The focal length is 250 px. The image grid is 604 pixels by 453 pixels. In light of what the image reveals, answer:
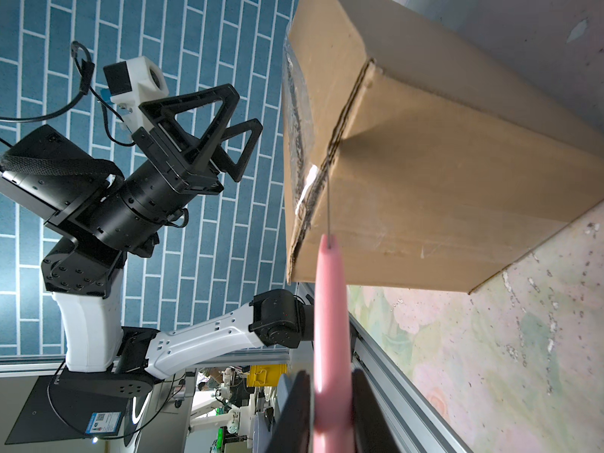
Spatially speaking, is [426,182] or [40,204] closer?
[426,182]

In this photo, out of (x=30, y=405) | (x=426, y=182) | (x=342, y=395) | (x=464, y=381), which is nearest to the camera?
(x=342, y=395)

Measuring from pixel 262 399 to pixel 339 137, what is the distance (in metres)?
1.20

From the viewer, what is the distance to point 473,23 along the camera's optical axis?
252 millimetres

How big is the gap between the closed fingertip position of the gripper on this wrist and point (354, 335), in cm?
34.9

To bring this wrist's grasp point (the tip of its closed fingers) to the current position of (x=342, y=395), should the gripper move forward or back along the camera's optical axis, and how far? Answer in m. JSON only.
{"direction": "back", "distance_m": 0.019}

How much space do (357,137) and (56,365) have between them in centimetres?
90.9

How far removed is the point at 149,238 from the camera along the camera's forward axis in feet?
1.02

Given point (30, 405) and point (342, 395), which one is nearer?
point (342, 395)

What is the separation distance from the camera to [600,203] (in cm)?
13.4

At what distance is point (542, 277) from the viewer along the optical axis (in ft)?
0.53

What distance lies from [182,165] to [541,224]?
0.26m

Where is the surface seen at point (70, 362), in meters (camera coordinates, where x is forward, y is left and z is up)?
(0.382, 0.319, -0.178)

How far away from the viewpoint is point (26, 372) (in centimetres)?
65.5

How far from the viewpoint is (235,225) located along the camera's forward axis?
74.3 cm

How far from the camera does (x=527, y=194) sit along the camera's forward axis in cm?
12.4

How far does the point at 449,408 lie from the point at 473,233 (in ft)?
0.57

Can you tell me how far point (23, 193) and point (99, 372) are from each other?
29.2 centimetres

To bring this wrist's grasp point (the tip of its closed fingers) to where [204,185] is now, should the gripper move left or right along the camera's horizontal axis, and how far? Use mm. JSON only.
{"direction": "left", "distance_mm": 105}

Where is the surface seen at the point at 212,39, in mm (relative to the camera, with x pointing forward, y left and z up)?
(677, 217, 434)

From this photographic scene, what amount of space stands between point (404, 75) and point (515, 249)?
156mm

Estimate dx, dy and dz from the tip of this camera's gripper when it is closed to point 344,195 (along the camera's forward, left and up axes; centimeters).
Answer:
(2.4, -1.2, 6.7)

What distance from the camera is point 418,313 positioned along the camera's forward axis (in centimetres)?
27.5

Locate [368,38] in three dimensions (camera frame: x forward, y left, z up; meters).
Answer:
(0.097, -0.026, 0.067)

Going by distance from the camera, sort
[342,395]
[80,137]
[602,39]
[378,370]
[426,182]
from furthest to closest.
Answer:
[80,137] → [378,370] → [602,39] → [426,182] → [342,395]

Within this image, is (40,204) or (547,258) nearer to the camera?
(547,258)

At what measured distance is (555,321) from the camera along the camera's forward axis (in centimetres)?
14.9
